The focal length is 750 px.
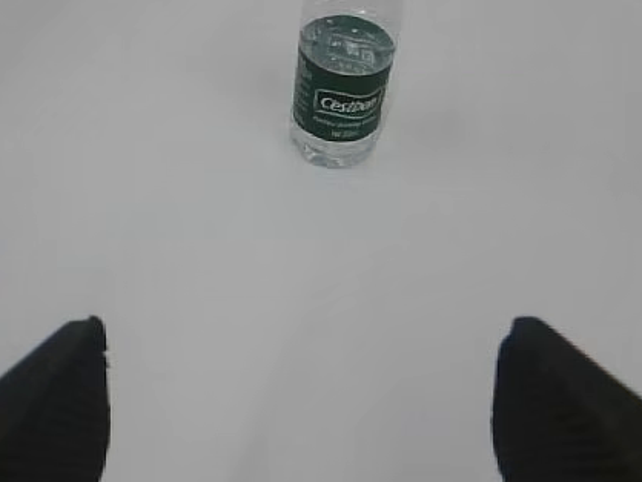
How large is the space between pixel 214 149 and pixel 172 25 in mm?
139

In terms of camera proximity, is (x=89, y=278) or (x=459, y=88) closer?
(x=89, y=278)

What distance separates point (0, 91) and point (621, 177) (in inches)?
16.87

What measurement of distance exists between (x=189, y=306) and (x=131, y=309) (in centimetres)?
3.1

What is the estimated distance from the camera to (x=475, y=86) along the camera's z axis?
1.858 feet

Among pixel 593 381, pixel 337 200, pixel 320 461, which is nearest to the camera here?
pixel 593 381

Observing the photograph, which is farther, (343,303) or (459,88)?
(459,88)

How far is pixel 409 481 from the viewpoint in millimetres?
371

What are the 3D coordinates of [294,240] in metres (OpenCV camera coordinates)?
(-0.016, -0.001, 0.456)

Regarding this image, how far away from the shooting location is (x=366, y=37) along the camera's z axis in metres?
0.419

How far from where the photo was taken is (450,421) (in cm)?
39.3

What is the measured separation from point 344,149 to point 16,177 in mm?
206

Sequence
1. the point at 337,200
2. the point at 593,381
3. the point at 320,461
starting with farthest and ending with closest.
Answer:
the point at 337,200 > the point at 320,461 > the point at 593,381

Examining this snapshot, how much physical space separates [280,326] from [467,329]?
4.14 inches

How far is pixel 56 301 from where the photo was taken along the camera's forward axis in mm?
411

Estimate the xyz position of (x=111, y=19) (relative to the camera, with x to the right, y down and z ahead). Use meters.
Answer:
(-0.162, -0.172, 0.572)

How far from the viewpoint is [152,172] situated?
480 mm

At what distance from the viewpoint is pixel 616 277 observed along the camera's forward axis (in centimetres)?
46.3

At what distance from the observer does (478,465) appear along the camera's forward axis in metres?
0.380

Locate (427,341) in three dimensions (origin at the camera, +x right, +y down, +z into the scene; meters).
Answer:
(0.059, 0.055, 0.421)

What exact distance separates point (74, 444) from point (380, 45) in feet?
1.160

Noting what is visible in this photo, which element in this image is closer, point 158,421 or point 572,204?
point 158,421

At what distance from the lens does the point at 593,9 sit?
0.645 m
